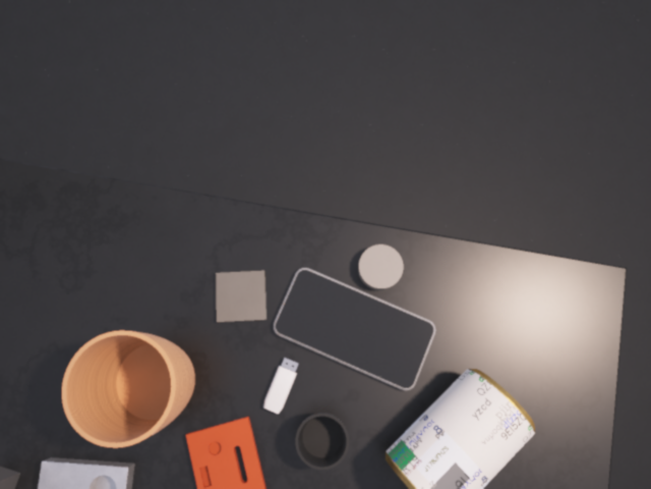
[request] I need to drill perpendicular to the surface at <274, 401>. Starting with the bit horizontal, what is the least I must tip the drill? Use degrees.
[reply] 88
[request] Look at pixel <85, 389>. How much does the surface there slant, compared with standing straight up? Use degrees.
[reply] 2
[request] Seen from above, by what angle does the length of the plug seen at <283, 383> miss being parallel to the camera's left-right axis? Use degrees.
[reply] 68
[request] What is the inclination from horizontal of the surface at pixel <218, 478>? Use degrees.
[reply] 0
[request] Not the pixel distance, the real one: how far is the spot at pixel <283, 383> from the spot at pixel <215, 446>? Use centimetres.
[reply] 8
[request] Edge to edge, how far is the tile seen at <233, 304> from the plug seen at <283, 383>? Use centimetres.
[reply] 4
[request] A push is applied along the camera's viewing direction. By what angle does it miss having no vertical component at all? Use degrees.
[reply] 79
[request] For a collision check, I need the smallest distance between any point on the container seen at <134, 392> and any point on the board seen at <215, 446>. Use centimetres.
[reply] 2
